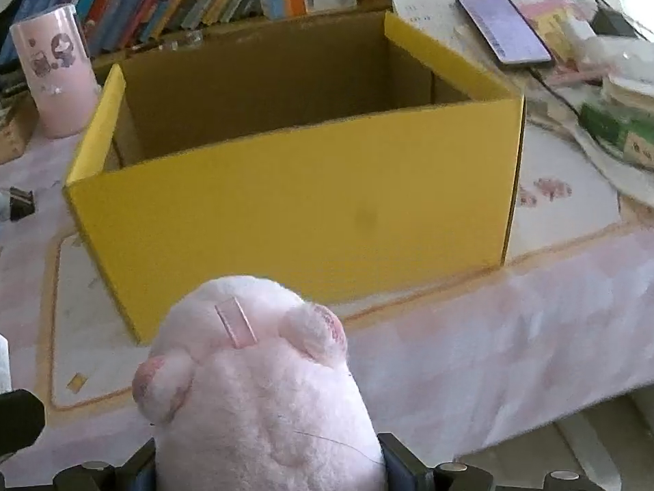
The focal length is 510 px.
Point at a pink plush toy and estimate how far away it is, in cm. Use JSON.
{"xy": [269, 455], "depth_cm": 9.8}
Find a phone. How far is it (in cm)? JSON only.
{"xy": [504, 29], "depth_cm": 49.4}
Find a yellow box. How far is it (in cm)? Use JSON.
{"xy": [342, 158], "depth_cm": 23.5}
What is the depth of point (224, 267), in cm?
27.3
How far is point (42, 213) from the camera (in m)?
0.45
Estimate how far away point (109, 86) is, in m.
0.33
